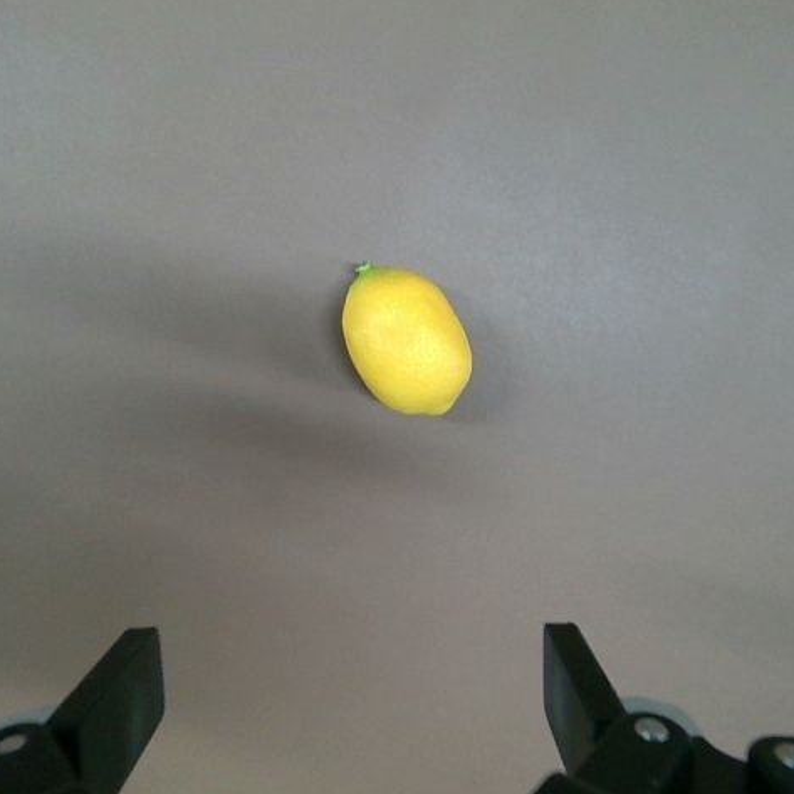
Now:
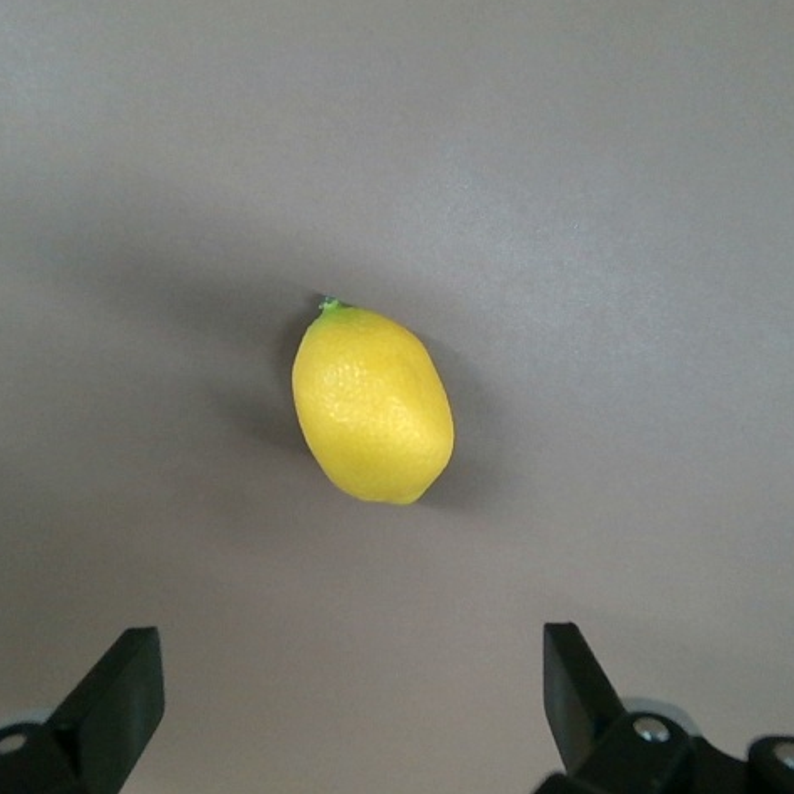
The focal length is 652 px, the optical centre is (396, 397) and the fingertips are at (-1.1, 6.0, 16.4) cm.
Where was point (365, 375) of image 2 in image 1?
[399, 313]
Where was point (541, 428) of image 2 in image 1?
[539, 347]
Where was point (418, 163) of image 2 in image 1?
[418, 150]
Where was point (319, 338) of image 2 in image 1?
[361, 291]
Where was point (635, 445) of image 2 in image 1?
[616, 353]
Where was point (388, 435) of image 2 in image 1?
[422, 356]
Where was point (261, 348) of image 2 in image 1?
[311, 310]
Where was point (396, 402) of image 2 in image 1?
[425, 330]
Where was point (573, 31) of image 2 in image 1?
[526, 32]
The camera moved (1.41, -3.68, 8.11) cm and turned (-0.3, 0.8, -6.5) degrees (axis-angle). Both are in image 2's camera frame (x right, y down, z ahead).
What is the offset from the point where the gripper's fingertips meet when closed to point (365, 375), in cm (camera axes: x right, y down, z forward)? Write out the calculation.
Match in image 1: (399, 313)
Lens distortion: small
Corrected for the turn = (399, 313) rotated by (0.3, -0.8, 6.5) degrees = (400, 310)
Parallax in y = 310 - 375 = -65 px
Pixels from centre = 310 - 397 = -87 px
Depth = (focal length · move down - pixels from centre · move ahead) / parallax = (652 · (-3.68) - (-87) · 8.11) / (-65) = (-2399.36 - (-705.57)) / (-65) = -1693.79 / (-65) = 26.1 cm
Right of the camera = (x - centre x) · depth / focal length = (365 - 396) · 26.1 / 652 = -1.2 cm
Down from the camera = (y - centre y) · depth / focal length = (375 - 397) · 26.1 / 652 = -0.9 cm
Offset = (right, down, depth) - fingertips = (-1.2, -0.9, 26.1) - (-1.1, 6.0, 16.4) = (-0.1, -6.9, 9.7) cm
Between the fingers? no
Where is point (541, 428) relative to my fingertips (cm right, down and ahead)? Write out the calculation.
Match in image 1: (539, 347)
Lens distortion: small
Corrected for the turn = (539, 347) rotated by (0.3, -0.8, 6.5) degrees = (534, 360)
Parallax in y = 360 - 428 = -68 px
Pixels from centre = 360 - 397 = -37 px
Depth = (focal length · move down - pixels from centre · move ahead) / parallax = (652 · (-3.68) - (-37) · 8.11) / (-68) = (-2399.36 - (-300.07)) / (-68) = -2099.29 / (-68) = 30.9 cm
Right of the camera = (x - centre x) · depth / focal length = (541 - 396) · 30.9 / 652 = 6.9 cm
Down from the camera = (y - centre y) · depth / focal length = (428 - 397) · 30.9 / 652 = 1.5 cm
Offset = (right, down, depth) - fingertips = (6.9, 1.5, 30.9) - (-1.1, 6.0, 16.4) = (8.0, -4.5, 14.5) cm
Between the fingers? no
